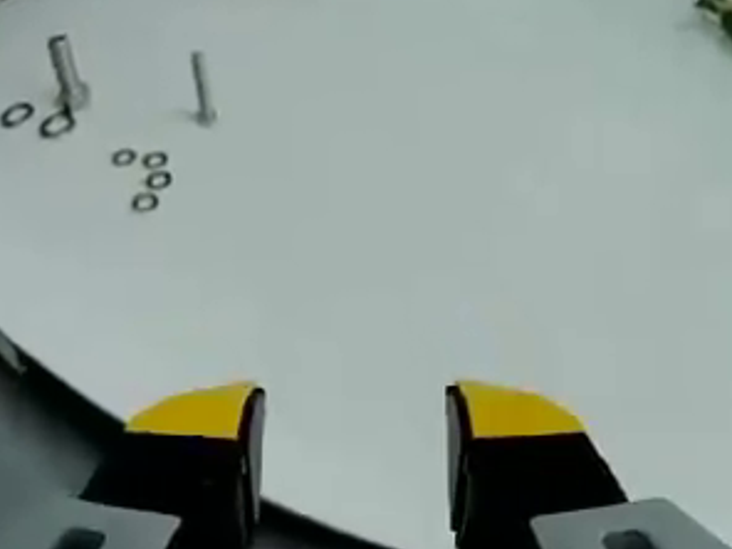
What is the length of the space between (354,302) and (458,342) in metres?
0.063

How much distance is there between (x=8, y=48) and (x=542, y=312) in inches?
23.61

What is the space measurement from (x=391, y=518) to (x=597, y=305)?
6.90 inches

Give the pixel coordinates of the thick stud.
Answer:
(68, 70)

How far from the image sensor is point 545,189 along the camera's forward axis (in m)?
0.362

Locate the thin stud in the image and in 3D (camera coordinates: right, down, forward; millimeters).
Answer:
(201, 87), at (-125, -138, 364)

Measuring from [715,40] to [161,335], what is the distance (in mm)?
740

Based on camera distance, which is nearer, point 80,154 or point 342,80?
point 80,154

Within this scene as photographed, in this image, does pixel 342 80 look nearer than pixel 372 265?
No

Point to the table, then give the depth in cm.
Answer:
[552, 159], 38.1 cm

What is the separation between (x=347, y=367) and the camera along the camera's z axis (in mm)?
275

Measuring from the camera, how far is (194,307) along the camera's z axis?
28.9cm

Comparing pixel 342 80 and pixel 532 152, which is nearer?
pixel 532 152

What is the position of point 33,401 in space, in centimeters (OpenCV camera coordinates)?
(-18.1, 8.2, 24.5)

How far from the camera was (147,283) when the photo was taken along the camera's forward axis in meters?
0.296

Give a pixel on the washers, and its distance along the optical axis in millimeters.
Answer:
[159,179], 347 millimeters

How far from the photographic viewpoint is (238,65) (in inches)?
17.25

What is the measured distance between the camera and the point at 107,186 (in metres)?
0.340

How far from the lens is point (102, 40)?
465mm

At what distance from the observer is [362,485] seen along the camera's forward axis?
0.778ft

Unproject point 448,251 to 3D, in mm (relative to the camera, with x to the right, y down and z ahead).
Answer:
(52, -14, 325)
